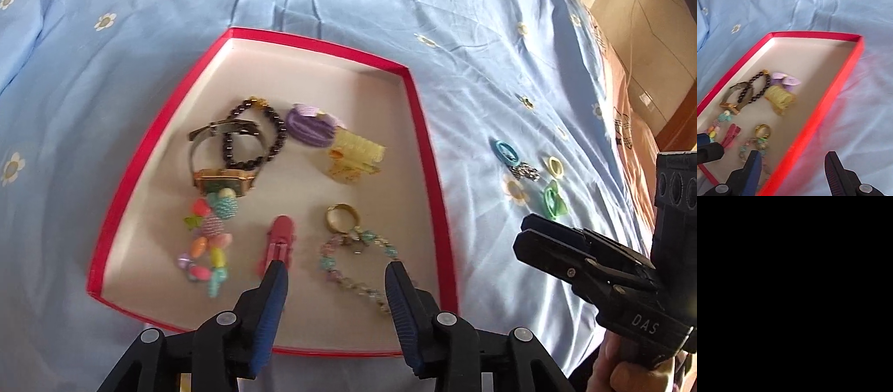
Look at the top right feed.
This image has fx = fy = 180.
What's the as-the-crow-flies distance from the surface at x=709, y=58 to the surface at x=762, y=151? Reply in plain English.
roughly 475 millimetres
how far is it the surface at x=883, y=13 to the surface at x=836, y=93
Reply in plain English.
~248 millimetres
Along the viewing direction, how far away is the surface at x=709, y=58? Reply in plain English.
The camera is 549 millimetres from the surface at x=709, y=58.
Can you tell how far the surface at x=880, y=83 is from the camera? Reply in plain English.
It's roughly 211 millimetres from the lens.
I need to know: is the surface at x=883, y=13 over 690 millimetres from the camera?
No
